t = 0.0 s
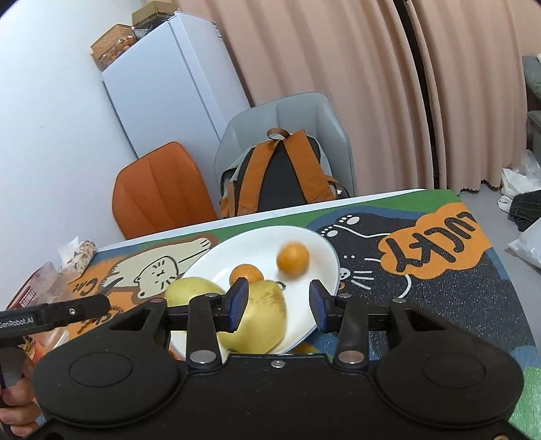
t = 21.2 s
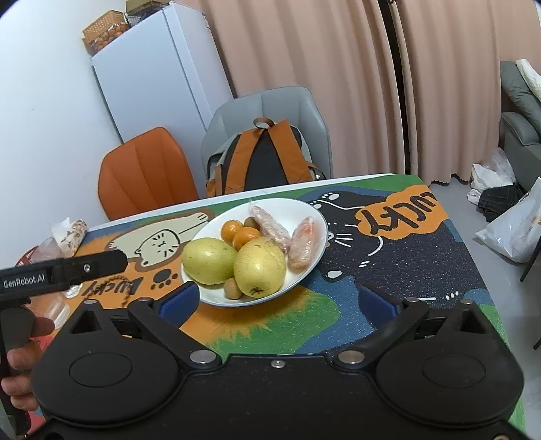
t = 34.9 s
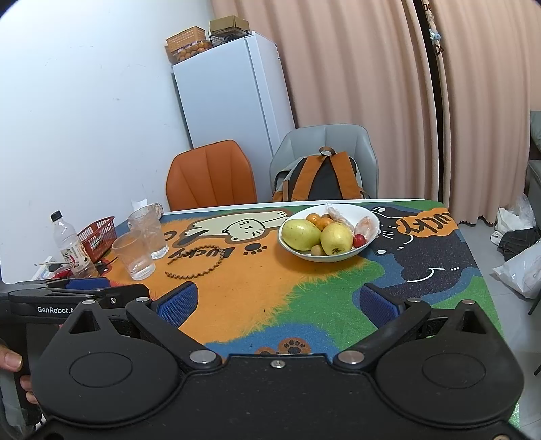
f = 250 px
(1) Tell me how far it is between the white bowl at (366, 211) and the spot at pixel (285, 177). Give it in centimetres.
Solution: 59.0 centimeters
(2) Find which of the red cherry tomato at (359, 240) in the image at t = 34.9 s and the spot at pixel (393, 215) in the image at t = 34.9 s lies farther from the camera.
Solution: the spot at pixel (393, 215) in the image at t = 34.9 s
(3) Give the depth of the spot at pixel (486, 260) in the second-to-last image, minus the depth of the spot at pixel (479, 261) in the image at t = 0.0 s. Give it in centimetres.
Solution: 75.8 centimeters
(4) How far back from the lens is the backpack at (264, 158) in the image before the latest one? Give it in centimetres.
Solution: 75.0 centimeters
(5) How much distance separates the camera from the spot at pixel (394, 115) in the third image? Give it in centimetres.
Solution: 141.8 centimeters
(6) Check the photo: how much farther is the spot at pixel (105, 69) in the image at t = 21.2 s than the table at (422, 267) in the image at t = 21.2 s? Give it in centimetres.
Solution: 59.7 centimeters
